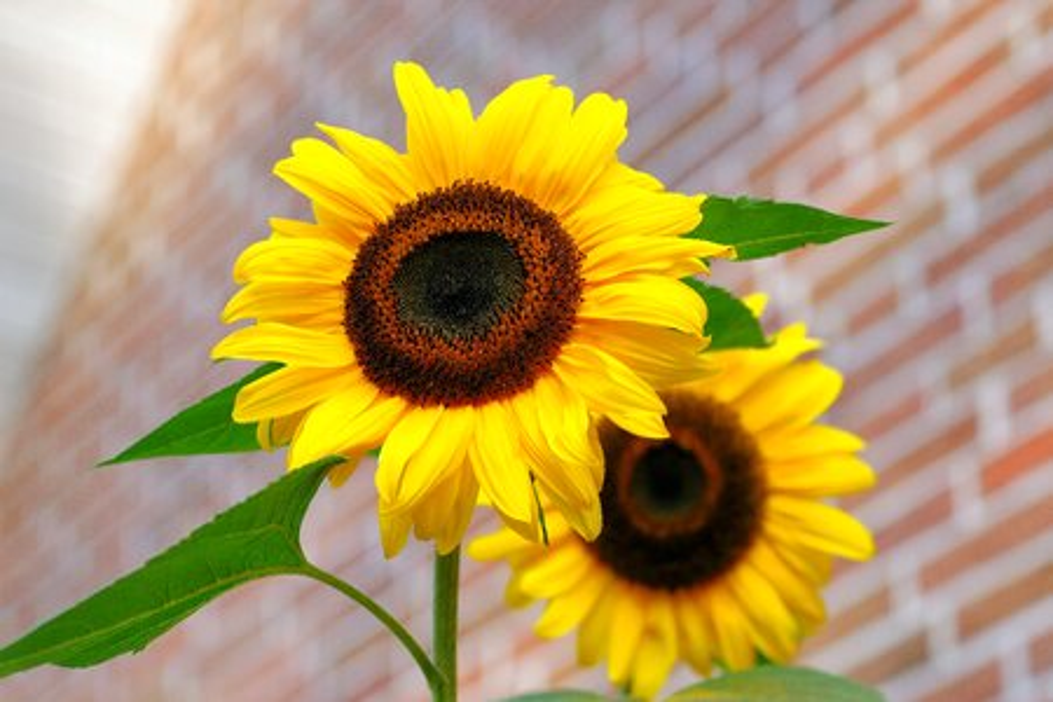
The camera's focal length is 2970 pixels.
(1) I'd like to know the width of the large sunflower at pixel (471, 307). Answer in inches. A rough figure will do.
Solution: Around 6 inches
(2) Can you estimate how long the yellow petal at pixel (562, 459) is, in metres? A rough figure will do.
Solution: Around 0.05 metres
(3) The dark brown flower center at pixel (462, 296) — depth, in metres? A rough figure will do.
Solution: Around 0.92 metres
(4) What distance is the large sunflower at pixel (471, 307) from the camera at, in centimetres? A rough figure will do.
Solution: Around 92 centimetres
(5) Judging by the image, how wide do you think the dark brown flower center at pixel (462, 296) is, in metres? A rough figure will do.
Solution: Around 0.08 metres
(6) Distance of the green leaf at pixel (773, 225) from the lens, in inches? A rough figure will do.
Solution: Around 37 inches
